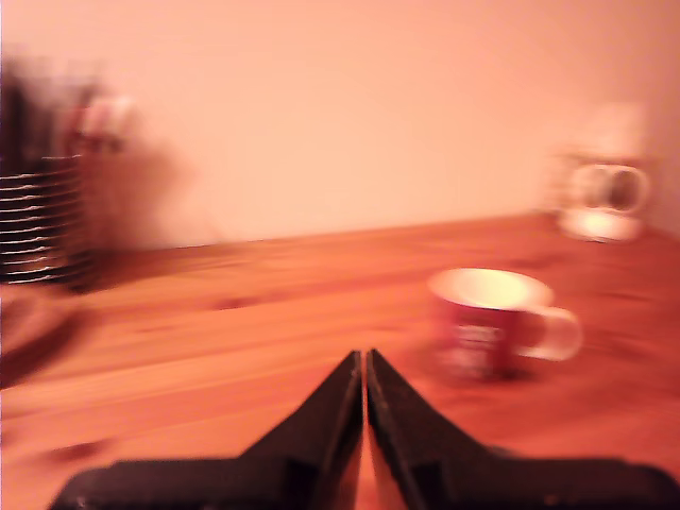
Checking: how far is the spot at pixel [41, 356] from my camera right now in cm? About 46.0 centimeters
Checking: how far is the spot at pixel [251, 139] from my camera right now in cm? About 70.6 centimeters
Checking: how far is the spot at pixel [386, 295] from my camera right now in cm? About 57.2 centimeters
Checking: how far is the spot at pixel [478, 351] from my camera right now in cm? About 42.3 centimeters
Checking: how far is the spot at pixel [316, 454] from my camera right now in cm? About 7.7 centimeters
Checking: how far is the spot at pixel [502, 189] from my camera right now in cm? About 86.4 centimeters
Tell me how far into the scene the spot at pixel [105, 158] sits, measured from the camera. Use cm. About 66.1 centimeters
